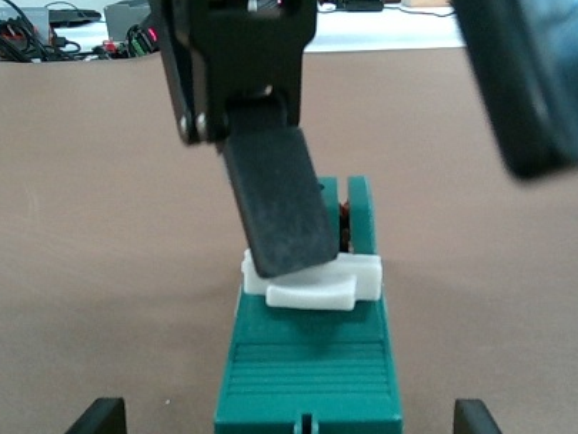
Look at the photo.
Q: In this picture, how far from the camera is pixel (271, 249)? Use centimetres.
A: 14.8 centimetres
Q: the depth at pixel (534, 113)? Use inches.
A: 3.9 inches
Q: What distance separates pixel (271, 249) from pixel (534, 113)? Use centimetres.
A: 7.5 centimetres
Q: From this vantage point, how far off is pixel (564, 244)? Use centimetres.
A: 24.1 centimetres
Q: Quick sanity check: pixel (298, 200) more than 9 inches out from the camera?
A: no
